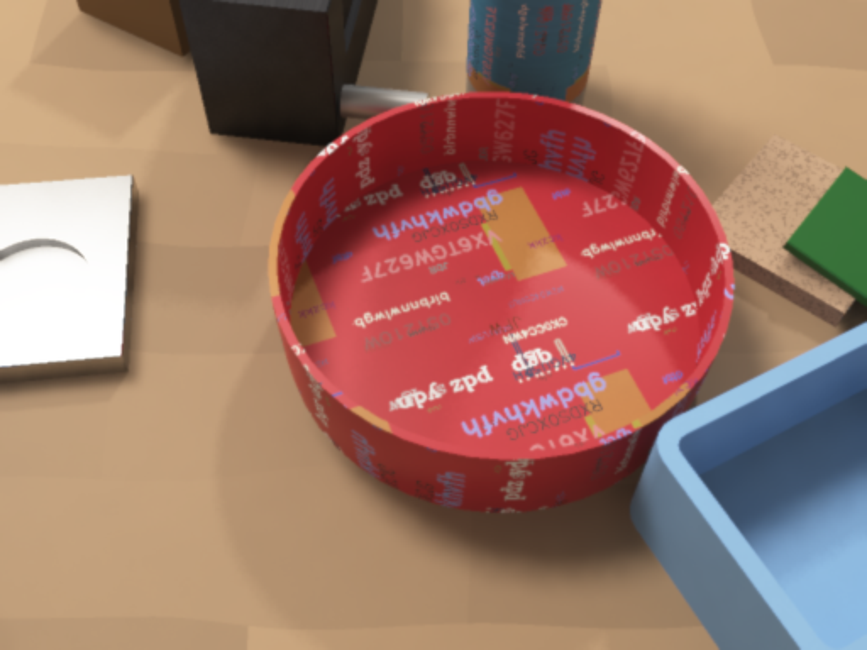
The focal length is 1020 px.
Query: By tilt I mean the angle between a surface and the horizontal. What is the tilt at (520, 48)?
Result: Roughly 90°.
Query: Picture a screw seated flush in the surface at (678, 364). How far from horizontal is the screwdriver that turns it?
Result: Roughly 90°.
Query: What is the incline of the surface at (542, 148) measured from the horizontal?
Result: Roughly 87°.
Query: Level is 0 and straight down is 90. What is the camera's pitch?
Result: Roughly 55°.
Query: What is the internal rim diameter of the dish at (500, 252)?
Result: Roughly 0.13 metres.
